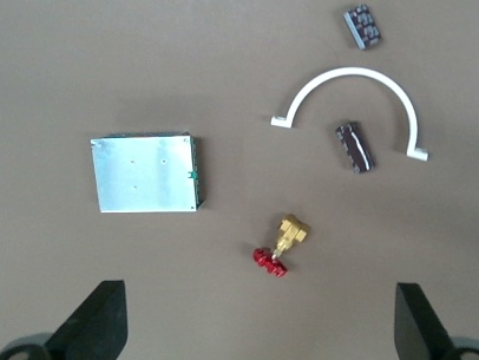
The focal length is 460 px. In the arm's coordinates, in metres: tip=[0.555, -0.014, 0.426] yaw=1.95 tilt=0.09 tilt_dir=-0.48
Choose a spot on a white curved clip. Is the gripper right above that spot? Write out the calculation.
White curved clip: pixel (345, 71)
Going straight down, the gripper lands at: (305, 133)
Error right in the picture ~ 0.050 m
Error up in the picture ~ 0.078 m
Picture right, in the arm's axes = (cos(yaw), sin(yaw)) = (cos(1.95), sin(1.95)) = (-0.370, 0.929)
Picture up, in the arm's axes = (-sin(yaw), cos(yaw)) = (-0.929, -0.370)
Move = error right * picture right + error up * picture up = 0.050 * (-0.370, 0.929) + 0.078 * (-0.929, -0.370) = (-0.091, 0.018) m
Goal = tip + move = (0.555, -0.014) + (-0.091, 0.018) = (0.464, 0.004) m
Length of the move = sqrt((-0.091)**2 + 0.018**2) = 0.093 m
Lined up (within 0.02 m)? 0.093 >= 0.02, so no
